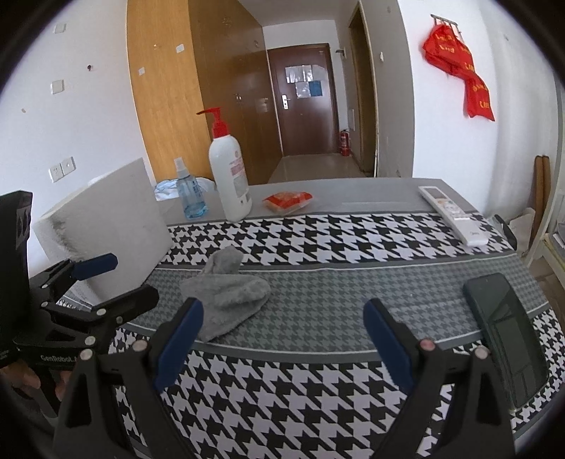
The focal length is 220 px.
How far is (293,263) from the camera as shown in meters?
0.264

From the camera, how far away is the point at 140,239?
0.262 meters

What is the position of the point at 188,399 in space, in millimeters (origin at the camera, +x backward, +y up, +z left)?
(-135, -136, 81)

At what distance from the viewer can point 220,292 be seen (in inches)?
8.45

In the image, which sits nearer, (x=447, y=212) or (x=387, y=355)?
(x=387, y=355)

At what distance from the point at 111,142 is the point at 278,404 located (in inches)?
63.72

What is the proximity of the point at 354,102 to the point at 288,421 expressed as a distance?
3168mm

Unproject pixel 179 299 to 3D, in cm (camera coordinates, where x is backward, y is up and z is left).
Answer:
(-23.5, -7.3, 12.5)

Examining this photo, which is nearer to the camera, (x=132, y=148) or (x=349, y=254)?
(x=349, y=254)

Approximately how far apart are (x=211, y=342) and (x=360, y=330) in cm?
14.0

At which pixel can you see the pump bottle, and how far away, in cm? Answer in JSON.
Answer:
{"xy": [229, 176], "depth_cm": 32.7}

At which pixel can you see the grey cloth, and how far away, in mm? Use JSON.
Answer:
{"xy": [226, 292], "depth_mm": 212}

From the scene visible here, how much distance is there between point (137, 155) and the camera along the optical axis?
49.32 inches

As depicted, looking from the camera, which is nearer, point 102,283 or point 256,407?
point 256,407

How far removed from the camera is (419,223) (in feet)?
0.956

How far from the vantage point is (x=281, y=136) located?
3504 mm

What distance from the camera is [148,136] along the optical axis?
1.267 metres

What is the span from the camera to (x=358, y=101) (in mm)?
2105

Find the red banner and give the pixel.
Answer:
(459, 67)

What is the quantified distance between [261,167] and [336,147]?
175.6cm
